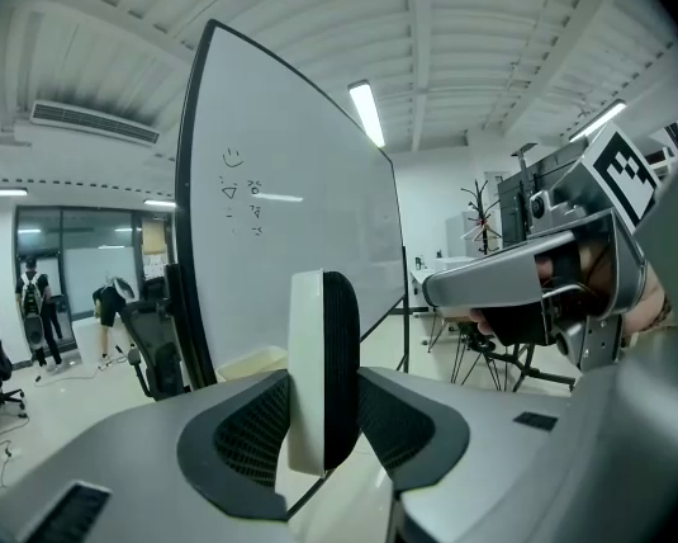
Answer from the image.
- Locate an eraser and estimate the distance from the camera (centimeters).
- (326, 371), 10.0 cm
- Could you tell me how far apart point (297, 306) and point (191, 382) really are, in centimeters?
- 24.8 cm
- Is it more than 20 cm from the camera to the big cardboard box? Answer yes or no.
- I can't spot any big cardboard box.
